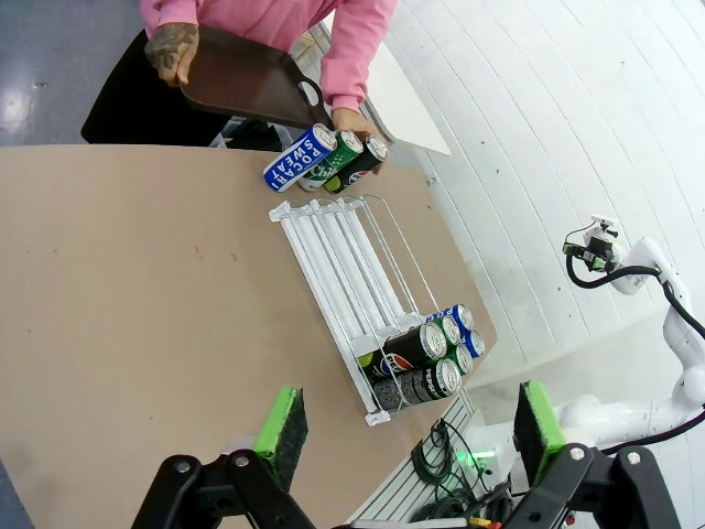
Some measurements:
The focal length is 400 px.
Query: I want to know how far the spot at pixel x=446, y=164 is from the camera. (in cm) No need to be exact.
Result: About 213 cm.
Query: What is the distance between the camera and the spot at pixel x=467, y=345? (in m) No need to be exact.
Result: Roughly 0.66 m from the viewpoint.
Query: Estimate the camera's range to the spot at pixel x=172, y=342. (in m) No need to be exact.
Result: Somewhere near 0.42 m.
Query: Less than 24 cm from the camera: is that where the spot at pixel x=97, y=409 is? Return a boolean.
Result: false
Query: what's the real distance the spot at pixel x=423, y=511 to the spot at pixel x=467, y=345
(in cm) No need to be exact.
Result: It's about 46 cm.
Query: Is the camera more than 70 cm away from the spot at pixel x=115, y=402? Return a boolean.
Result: false
